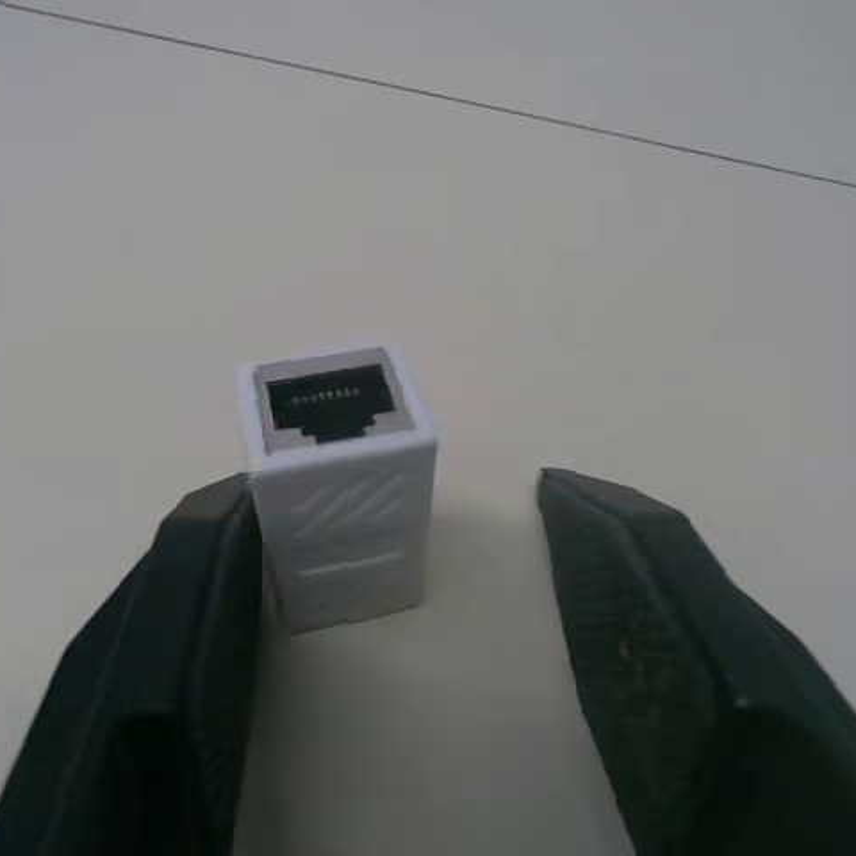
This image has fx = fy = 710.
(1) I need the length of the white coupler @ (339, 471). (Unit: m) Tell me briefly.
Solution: The maximum extent of the white coupler @ (339, 471) is roughly 0.035m.
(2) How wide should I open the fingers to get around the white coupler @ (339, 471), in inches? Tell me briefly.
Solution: A gripper closing on the white coupler @ (339, 471) needs an opening of about 0.8in.
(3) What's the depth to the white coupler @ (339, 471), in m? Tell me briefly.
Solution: From the lens, the white coupler @ (339, 471) is about 0.078m away.
